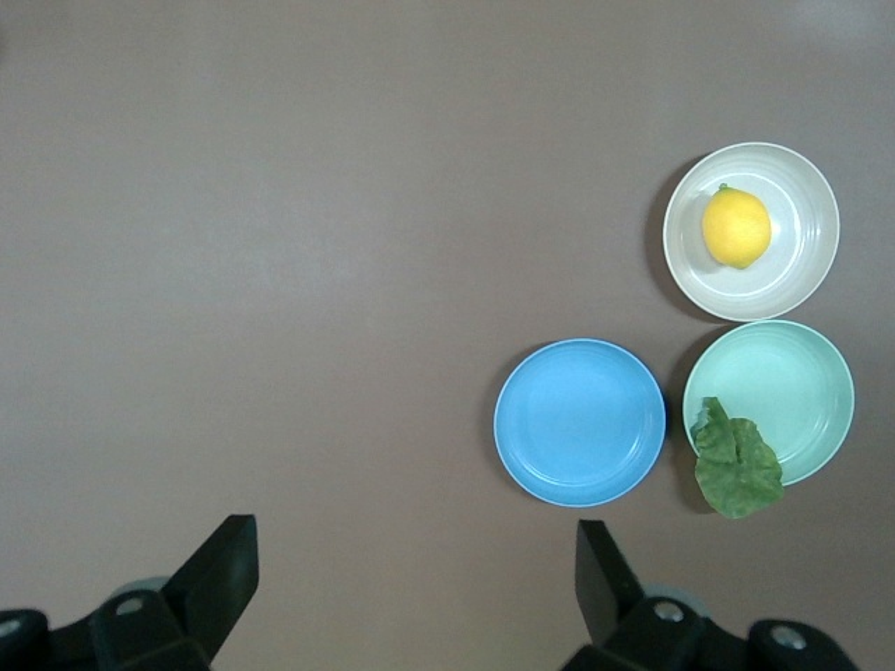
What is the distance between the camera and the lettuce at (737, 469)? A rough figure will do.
About 60cm
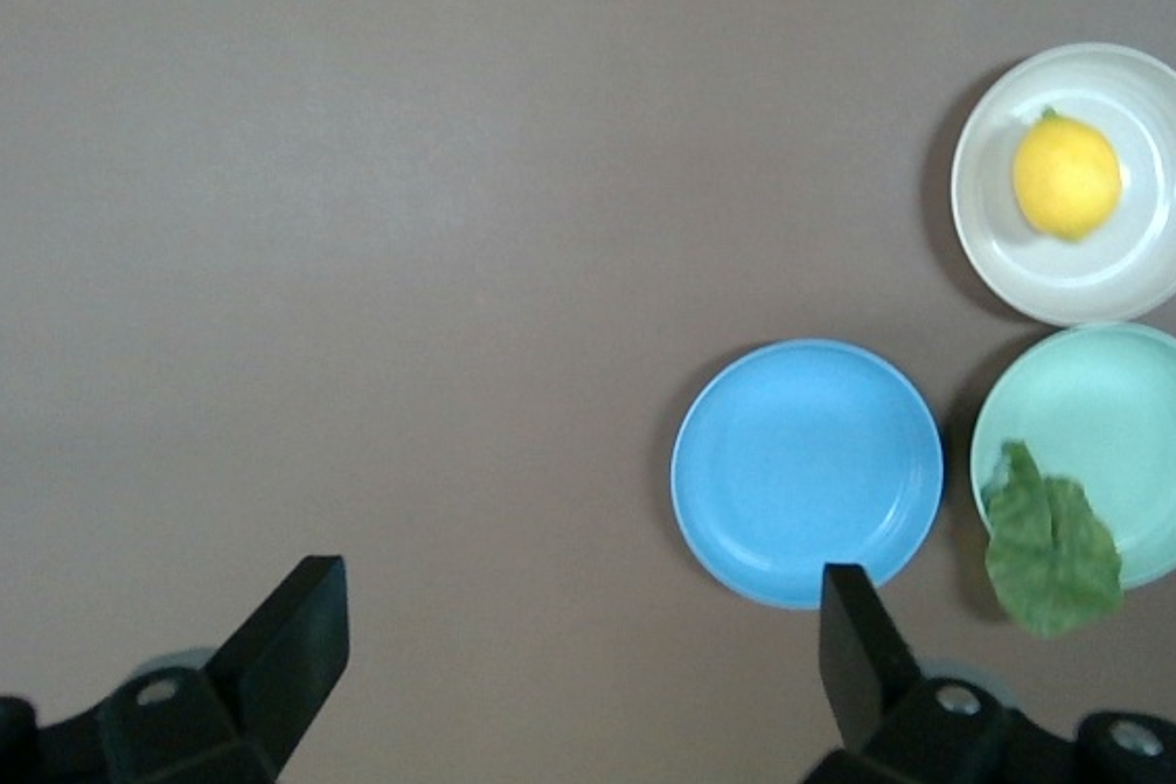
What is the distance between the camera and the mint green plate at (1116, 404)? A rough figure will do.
About 60cm
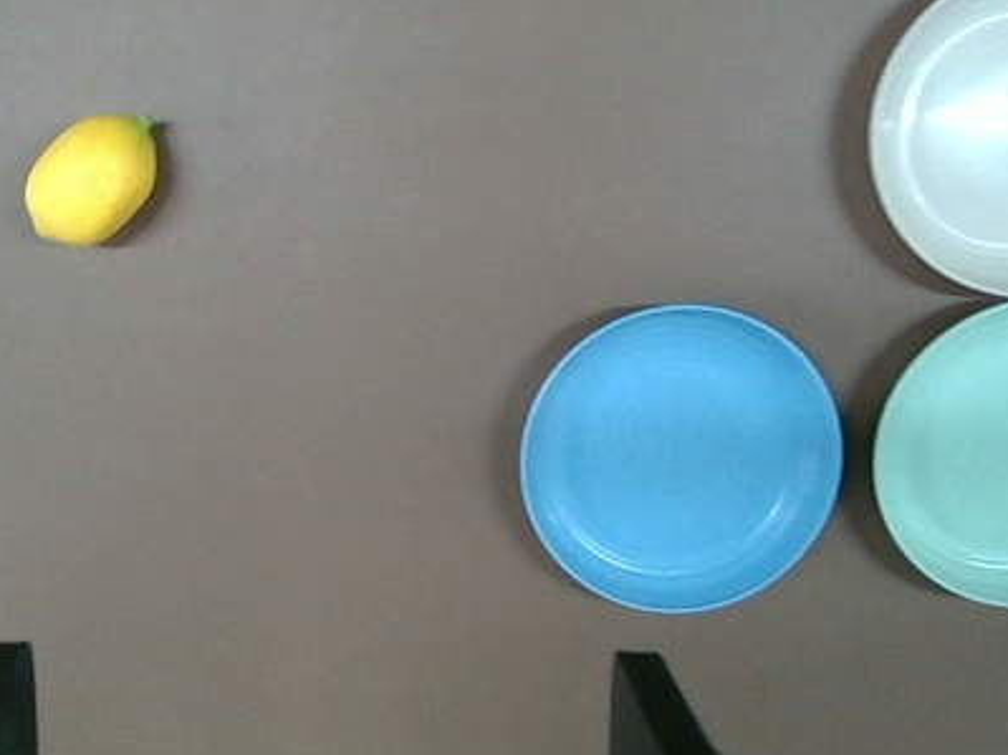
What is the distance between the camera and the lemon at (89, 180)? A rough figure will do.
About 56cm
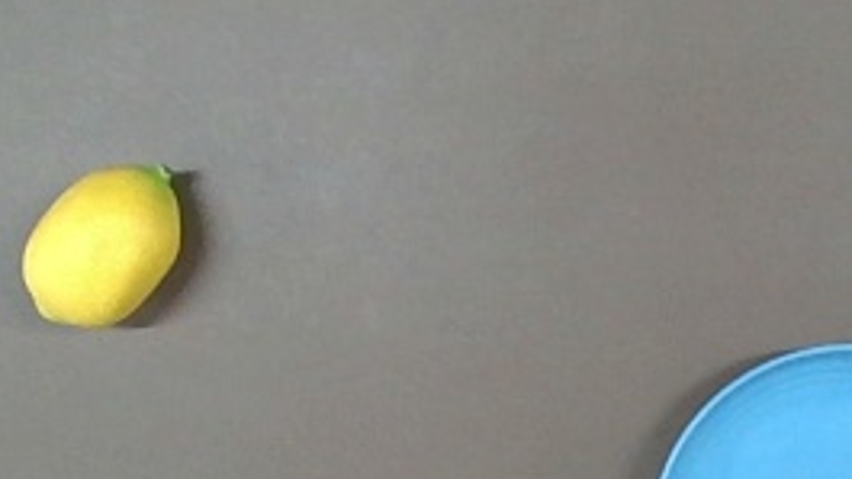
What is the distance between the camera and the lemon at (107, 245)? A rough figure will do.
About 59cm
